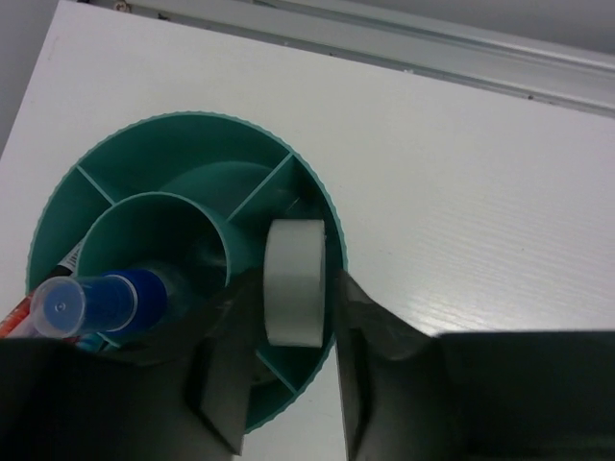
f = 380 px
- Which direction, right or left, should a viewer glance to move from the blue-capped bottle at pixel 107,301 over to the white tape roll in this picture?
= right
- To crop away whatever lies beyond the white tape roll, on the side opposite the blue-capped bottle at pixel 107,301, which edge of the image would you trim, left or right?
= right
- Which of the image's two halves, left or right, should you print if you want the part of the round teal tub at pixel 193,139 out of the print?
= right
